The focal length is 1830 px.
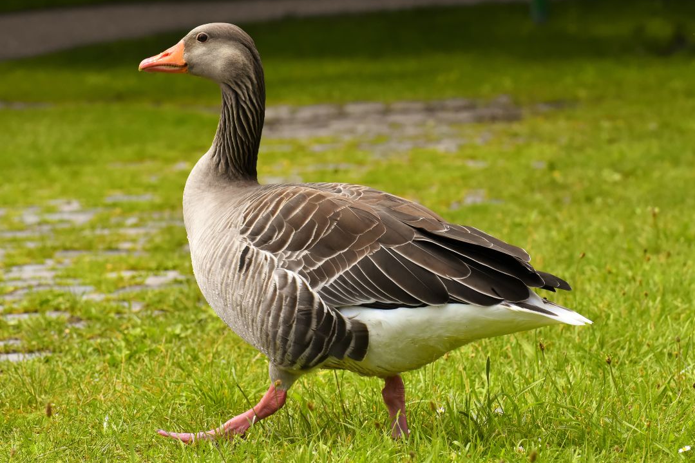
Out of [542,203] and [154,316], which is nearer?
[154,316]

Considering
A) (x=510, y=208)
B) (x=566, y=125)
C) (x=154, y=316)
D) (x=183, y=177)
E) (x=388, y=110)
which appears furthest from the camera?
(x=388, y=110)

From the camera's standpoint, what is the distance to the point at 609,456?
677 cm

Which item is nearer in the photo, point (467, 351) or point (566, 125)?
point (467, 351)

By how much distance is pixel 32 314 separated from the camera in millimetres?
11733

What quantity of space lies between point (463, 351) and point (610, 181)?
8871 millimetres

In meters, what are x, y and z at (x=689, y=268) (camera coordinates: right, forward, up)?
(2.11, 11.33, -0.23)

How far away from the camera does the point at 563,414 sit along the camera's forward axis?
7452mm

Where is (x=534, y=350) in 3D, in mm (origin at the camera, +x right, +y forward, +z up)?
(929, 9112, -592)

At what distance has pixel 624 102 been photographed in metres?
29.4

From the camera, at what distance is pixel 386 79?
3709cm

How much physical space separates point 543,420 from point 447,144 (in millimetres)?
17059

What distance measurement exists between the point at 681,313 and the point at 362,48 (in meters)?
34.9

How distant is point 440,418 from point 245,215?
116 cm

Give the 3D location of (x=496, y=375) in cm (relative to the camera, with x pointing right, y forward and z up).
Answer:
(70, 856, -67)

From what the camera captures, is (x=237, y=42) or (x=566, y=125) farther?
(x=566, y=125)

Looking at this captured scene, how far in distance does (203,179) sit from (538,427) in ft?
7.22

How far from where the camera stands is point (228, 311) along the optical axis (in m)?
7.44

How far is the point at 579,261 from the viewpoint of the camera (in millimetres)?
10299

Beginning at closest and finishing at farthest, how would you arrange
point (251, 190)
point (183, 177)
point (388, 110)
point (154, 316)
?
point (251, 190)
point (154, 316)
point (183, 177)
point (388, 110)

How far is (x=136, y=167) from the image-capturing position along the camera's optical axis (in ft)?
74.2

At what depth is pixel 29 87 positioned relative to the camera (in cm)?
3874

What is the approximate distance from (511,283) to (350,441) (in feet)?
3.12
